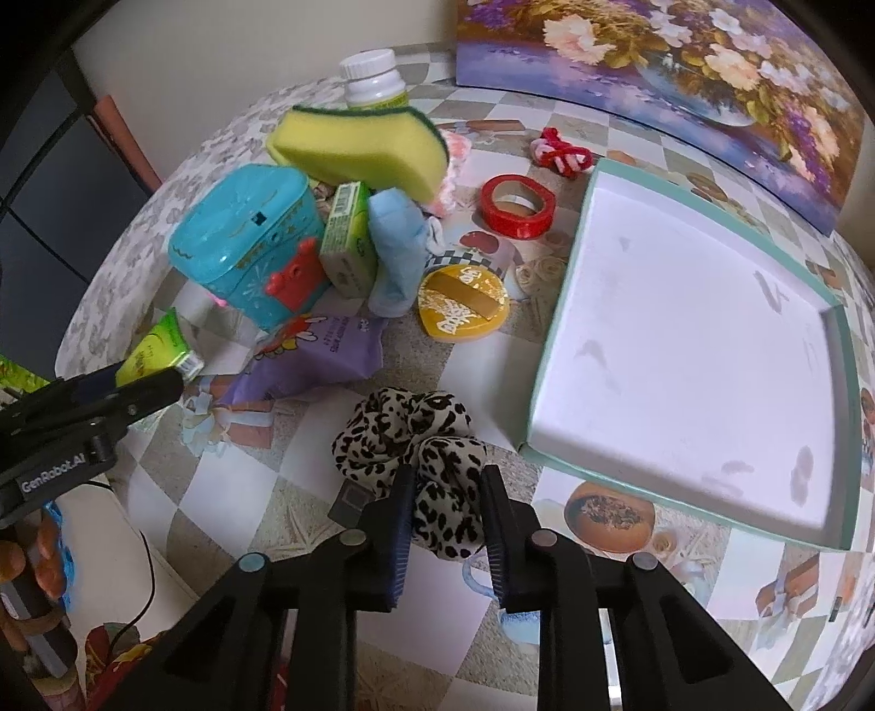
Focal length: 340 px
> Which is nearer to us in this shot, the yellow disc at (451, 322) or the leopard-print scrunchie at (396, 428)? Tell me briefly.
Closer: the leopard-print scrunchie
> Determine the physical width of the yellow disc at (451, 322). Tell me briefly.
Probably around 4.9 cm.
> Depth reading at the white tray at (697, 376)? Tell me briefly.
Depth: 16.1 cm.
